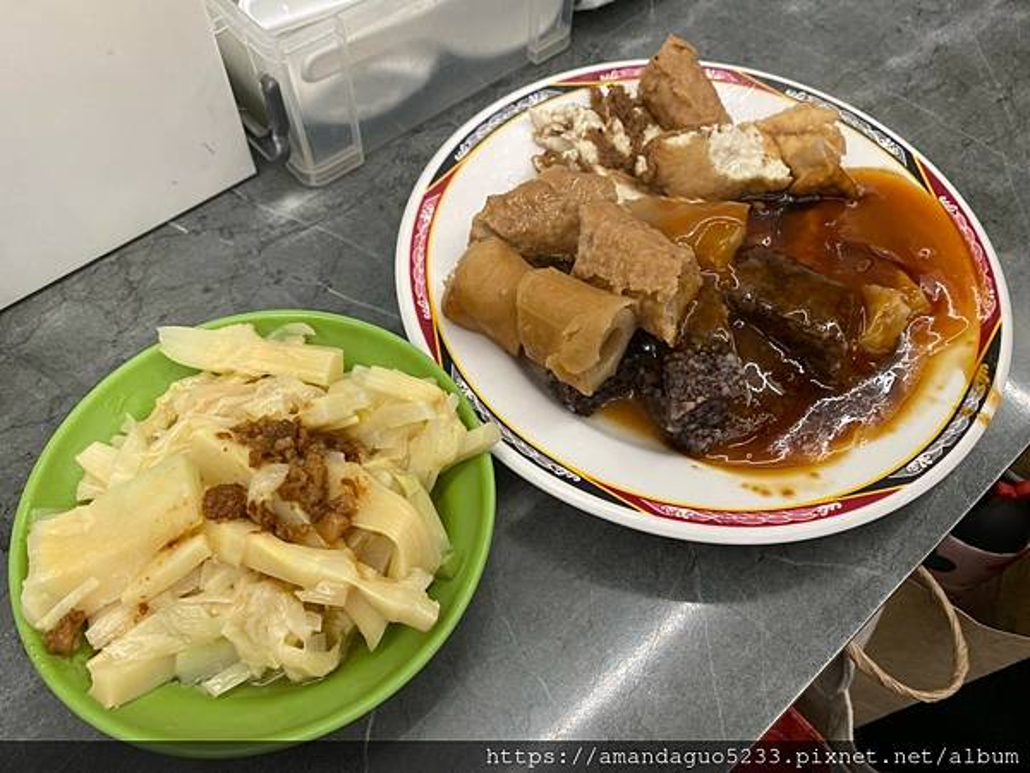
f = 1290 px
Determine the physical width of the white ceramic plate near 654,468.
0.231m

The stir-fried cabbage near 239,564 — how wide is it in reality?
0.123m

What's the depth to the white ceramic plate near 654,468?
0.482m

